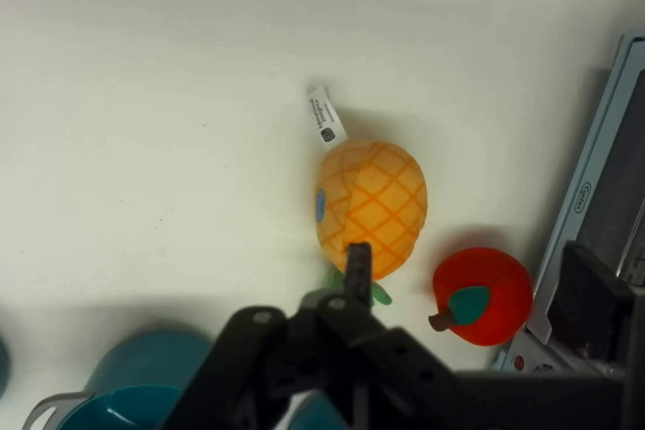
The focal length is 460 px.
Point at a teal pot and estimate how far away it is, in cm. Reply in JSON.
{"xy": [148, 362], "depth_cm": 31.8}
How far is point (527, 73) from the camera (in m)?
0.374
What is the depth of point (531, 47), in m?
0.369
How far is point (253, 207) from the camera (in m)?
0.353
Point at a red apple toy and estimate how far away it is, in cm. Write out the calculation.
Location: (479, 293)
Opposite edges: (434, 292), (532, 301)
Size in pixels = sqrt((532 - 434)^2 + (301 - 292)^2) = 98 px
Real size: about 7.4 cm
Distance = focal length * real size / size in pixels = 460 * 7.4 / 98 = 34.7 cm
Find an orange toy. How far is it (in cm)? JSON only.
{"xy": [376, 196], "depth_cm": 26.0}
